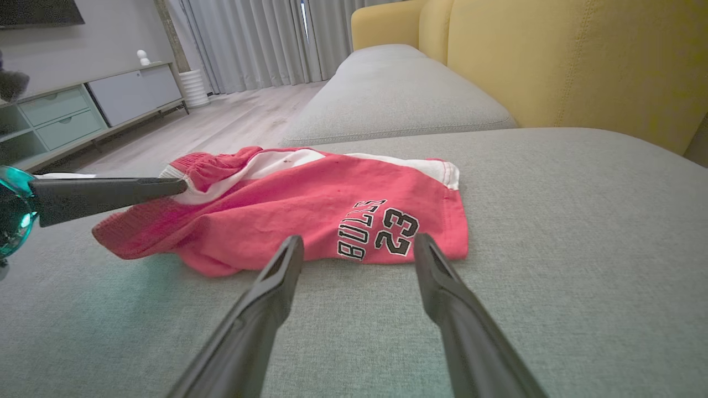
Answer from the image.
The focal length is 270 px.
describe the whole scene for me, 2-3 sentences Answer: A red and white garment with "BULLS 23" printed on it lies on a grey cushioned surface, with a dark gripper tip at its left end and two more gripper fingers at the bottom of the view. Yellow upholstery runs along the right side. Behind are a wooden-look floor, grey curtains, a low cabinet with green drawers, and part of a dark screen on the wall.
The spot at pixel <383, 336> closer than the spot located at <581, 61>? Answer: Yes
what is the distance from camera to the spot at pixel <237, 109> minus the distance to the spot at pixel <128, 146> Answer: Around 0.579 m
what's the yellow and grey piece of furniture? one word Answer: Sofa
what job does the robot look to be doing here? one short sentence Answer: It seems to be folding or straightening a piece of clothing.
